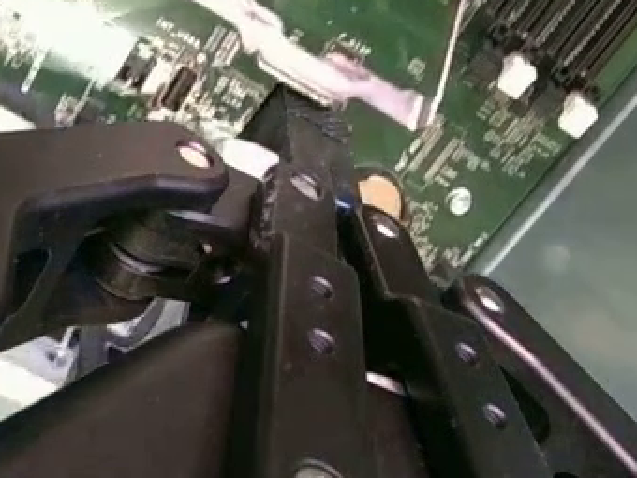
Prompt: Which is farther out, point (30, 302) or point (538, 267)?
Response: point (538, 267)

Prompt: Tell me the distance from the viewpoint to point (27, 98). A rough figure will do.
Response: roughly 19 cm

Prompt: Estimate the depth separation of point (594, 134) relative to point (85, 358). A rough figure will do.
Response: roughly 6 cm

